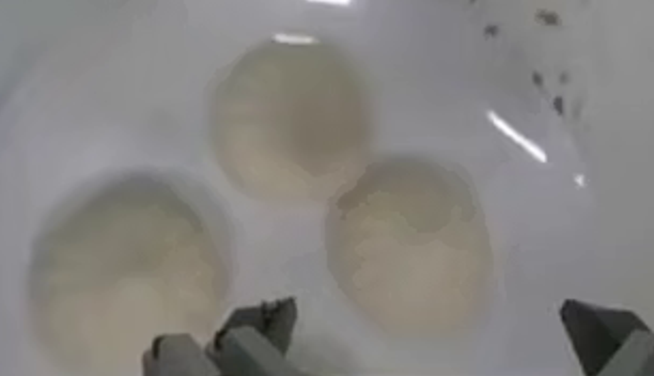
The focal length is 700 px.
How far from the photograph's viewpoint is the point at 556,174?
37.0 cm

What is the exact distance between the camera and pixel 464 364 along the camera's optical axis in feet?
1.17

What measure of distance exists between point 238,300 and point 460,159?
0.13 metres

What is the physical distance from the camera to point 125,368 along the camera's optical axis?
13.01 inches

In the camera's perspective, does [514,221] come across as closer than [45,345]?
No

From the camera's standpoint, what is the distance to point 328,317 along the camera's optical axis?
0.35m

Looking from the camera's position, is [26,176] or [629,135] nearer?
[26,176]

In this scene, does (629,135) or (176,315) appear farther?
(629,135)

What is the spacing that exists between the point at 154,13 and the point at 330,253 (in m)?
0.14

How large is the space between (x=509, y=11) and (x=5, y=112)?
0.871 feet

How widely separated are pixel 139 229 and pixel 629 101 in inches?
11.09

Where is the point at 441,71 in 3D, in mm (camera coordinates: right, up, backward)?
(62, 63, -369)

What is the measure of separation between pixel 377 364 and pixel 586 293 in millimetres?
120

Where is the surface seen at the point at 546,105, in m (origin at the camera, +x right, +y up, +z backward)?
(0.120, 0.045, -0.372)

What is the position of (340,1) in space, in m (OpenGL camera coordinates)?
(0.008, 0.098, -0.363)

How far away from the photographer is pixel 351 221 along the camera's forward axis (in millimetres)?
357

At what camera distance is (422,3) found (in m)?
0.37

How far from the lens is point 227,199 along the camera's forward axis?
1.143ft

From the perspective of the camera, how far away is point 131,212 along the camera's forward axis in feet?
1.11

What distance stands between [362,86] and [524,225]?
114 millimetres

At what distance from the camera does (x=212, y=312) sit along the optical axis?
34.1cm
